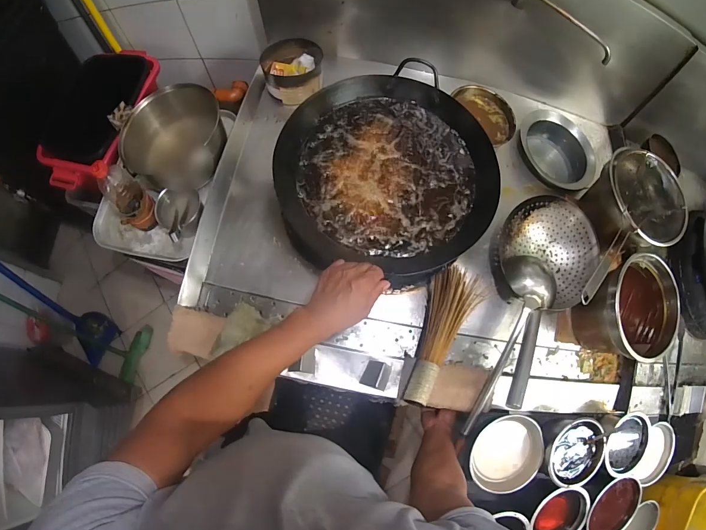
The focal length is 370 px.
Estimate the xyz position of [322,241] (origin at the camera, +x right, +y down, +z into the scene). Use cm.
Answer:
(-5.6, -4.2, 66.7)

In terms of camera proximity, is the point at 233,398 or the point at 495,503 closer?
the point at 233,398

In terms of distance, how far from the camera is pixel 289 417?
1.321 metres

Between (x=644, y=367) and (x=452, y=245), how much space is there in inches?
27.62

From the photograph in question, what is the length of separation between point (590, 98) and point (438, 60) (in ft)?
1.686

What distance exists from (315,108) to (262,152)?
25.6 cm

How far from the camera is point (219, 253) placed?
0.803 metres

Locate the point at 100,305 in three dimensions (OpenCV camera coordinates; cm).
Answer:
(-115.4, 20.0, 138.6)

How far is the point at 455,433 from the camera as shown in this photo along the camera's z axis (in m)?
0.717

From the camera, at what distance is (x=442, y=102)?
72.6cm

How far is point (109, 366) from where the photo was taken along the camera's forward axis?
1287 millimetres

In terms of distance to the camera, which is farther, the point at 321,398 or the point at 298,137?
the point at 321,398

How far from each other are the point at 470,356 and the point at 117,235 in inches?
36.81

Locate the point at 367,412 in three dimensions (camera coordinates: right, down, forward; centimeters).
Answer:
(6.2, 58.9, 138.1)

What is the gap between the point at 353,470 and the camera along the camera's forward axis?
416 millimetres

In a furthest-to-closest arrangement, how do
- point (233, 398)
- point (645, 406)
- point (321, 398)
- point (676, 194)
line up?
1. point (321, 398)
2. point (645, 406)
3. point (676, 194)
4. point (233, 398)

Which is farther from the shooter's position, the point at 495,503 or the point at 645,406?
the point at 645,406

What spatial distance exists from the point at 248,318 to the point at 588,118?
111.9cm

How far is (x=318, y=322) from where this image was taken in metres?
0.489

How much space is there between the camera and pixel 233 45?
1.001m

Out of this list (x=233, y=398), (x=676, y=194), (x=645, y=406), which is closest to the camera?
(x=233, y=398)

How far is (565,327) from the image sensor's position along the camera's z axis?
0.778m

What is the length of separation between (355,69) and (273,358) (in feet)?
2.817
